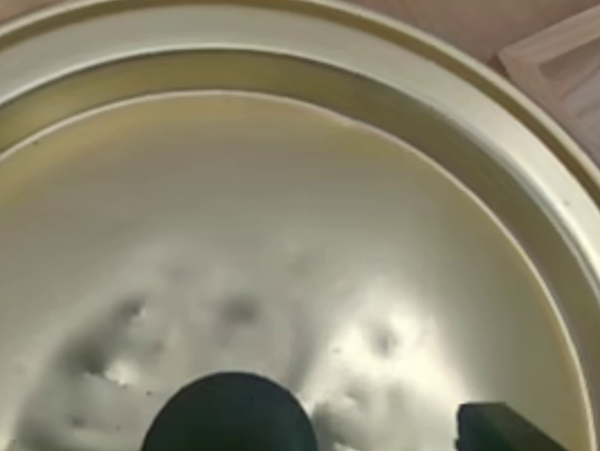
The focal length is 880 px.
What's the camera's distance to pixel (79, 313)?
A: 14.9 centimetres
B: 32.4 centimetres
A
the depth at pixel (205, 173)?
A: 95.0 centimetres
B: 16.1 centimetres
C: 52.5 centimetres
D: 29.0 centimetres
B
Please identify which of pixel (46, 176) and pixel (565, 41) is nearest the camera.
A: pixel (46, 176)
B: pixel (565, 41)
A
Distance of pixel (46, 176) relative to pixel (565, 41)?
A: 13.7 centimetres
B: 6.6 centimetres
A
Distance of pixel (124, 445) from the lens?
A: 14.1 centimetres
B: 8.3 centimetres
A
